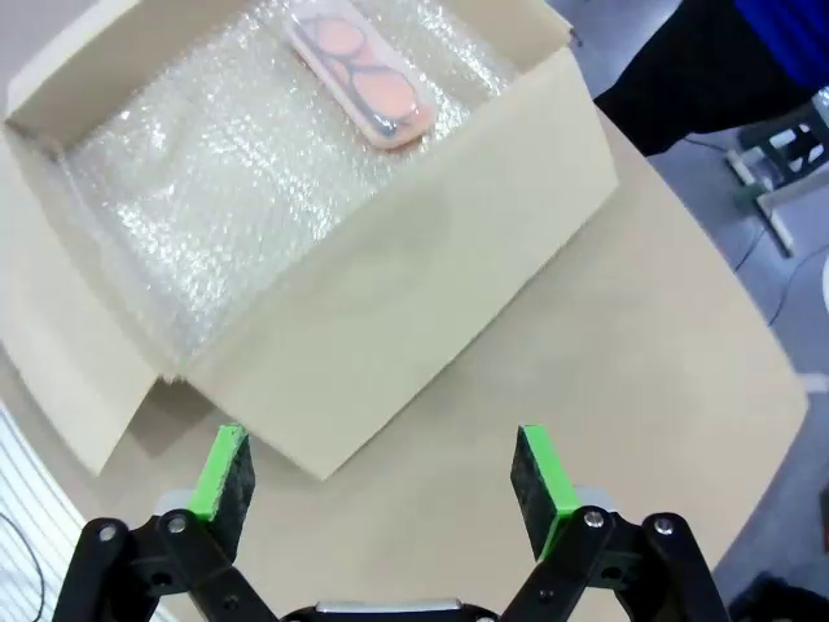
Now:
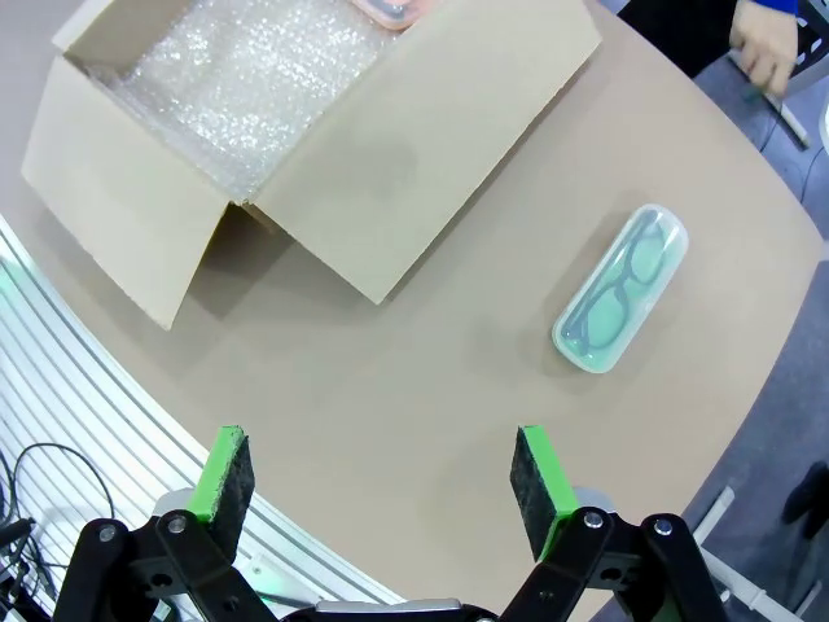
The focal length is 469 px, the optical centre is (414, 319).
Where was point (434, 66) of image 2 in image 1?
[421, 223]
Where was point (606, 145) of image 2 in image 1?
[602, 310]
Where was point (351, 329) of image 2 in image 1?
[292, 496]
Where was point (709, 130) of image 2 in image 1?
[714, 291]
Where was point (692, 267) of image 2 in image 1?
[670, 447]
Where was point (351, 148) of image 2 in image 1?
[307, 321]
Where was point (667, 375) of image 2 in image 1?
hidden
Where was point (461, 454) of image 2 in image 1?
out of view
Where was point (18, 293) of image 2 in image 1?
out of view
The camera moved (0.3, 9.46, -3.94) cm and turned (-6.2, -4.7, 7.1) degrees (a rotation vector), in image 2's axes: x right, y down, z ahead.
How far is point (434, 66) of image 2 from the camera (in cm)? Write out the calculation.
Match in image 1: (421, 223)
Lens distortion: too large to triangulate
Estimated depth ≈ 30.4 cm
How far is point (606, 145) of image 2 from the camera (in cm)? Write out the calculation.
Match in image 1: (602, 310)
Lens distortion: too large to triangulate
Estimated depth ≈ 39.3 cm
